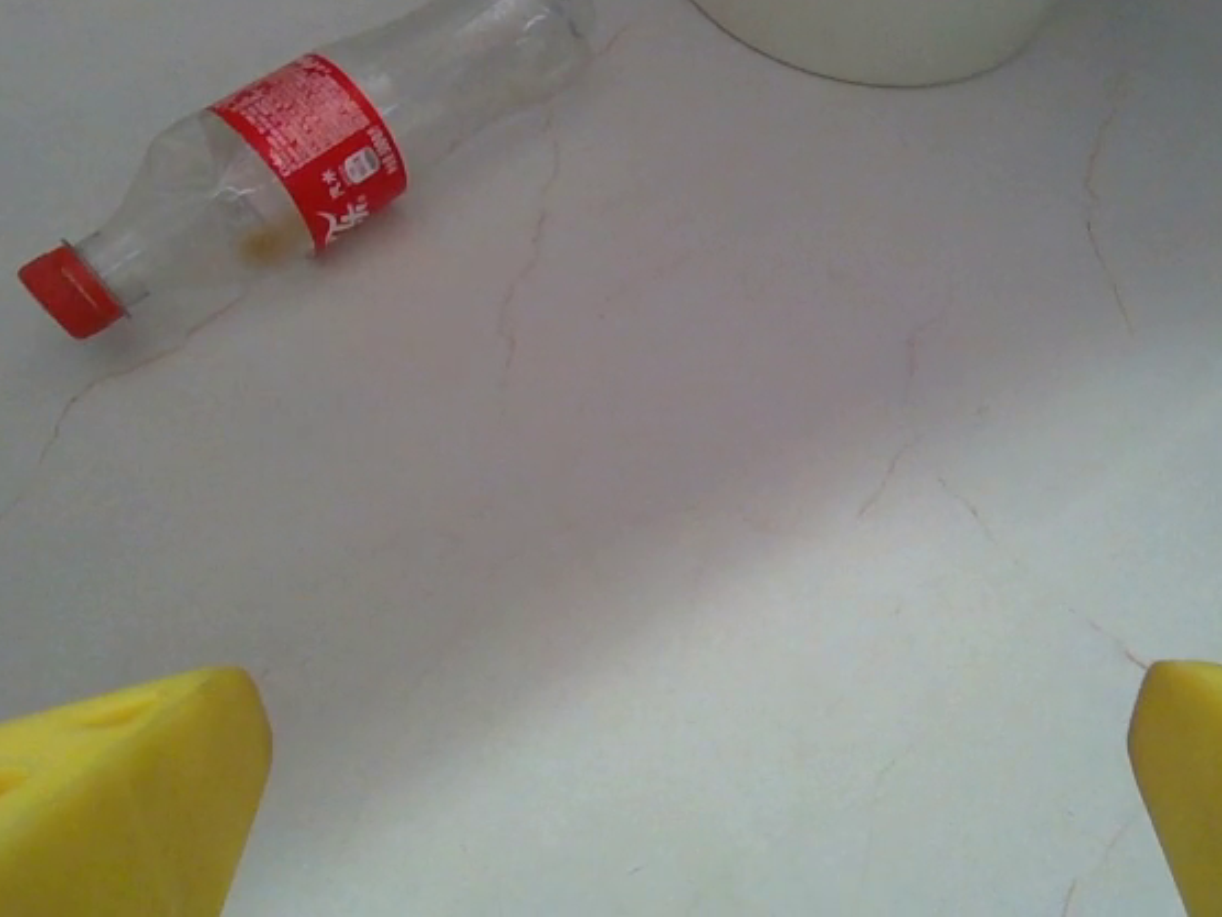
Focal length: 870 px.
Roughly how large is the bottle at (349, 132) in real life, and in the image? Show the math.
Real size: about 24.6 cm
Opposite edges: (36, 298), (592, 5)
Apparent size = sqrt((592 - 36)^2 + (298 - 5)^2) = 628 px
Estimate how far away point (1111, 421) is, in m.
0.35
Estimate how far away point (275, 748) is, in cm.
26.1
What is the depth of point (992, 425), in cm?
34.5
